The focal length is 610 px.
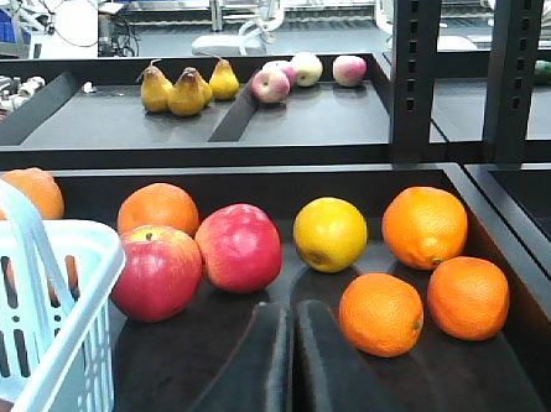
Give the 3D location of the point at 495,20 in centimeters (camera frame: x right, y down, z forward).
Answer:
(28.9, -24.2, 79.6)

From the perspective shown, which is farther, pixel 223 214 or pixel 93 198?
pixel 93 198

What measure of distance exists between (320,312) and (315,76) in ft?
4.649

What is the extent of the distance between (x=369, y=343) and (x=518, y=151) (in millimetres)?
420

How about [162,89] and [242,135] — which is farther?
[162,89]

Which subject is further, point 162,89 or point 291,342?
point 162,89

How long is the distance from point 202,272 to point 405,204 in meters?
0.237

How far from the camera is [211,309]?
64.2 centimetres

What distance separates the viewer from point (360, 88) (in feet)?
4.837

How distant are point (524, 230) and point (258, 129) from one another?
65.5 centimetres

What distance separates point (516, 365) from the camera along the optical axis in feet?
1.775

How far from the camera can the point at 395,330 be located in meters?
0.531

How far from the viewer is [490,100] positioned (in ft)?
2.748

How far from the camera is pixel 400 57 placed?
78.5 cm

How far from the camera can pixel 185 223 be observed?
0.715 m

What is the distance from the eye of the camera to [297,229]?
70.0 centimetres

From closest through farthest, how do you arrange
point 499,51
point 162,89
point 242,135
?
point 499,51
point 242,135
point 162,89

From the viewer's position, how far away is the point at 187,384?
1.760 feet

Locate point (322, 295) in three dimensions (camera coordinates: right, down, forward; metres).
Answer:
(0.052, 0.097, 0.661)

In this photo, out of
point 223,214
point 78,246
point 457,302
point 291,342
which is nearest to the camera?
point 291,342

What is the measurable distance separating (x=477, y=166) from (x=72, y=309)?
0.603 metres

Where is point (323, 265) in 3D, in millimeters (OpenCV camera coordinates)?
(55, 67, 684)
